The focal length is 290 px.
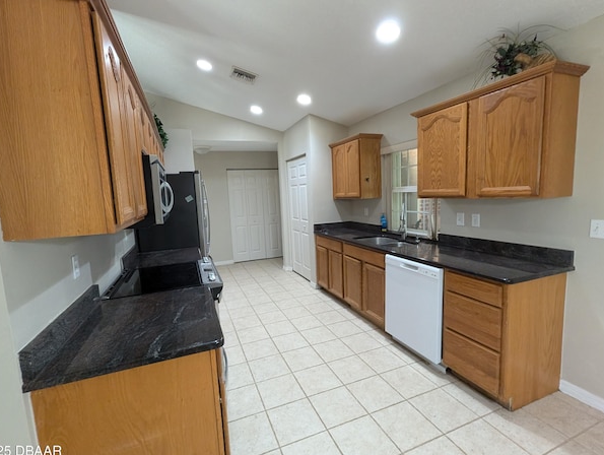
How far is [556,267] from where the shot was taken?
6.57 ft

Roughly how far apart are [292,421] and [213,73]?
3.50 m

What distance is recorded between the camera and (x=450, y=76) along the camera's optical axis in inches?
104

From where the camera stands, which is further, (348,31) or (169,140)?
(169,140)

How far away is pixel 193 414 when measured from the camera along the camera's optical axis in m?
1.13

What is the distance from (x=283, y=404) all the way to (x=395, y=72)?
2957 millimetres

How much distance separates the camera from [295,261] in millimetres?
5239

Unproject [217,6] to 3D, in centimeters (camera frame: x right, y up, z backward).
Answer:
(-63, 164, -214)

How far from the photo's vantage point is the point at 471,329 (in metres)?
2.03

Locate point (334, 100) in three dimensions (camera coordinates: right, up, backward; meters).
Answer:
(0.39, 1.55, -3.54)

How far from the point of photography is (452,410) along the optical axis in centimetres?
193

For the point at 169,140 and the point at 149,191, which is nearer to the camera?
the point at 149,191

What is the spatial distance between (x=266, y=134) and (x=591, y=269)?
4.42m

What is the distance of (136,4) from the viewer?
7.33 feet

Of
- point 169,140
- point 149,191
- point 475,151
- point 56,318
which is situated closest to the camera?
point 56,318

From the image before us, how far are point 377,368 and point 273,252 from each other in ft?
14.4

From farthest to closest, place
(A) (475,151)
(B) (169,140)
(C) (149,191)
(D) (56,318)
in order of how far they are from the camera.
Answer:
1. (B) (169,140)
2. (A) (475,151)
3. (C) (149,191)
4. (D) (56,318)

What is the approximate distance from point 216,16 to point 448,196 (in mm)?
2375

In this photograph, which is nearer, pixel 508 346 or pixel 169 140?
pixel 508 346

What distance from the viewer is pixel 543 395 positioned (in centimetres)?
205

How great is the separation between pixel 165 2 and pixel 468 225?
312 centimetres

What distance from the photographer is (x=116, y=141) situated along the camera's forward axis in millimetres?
1076

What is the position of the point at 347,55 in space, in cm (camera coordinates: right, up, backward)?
(40, 152, -257)
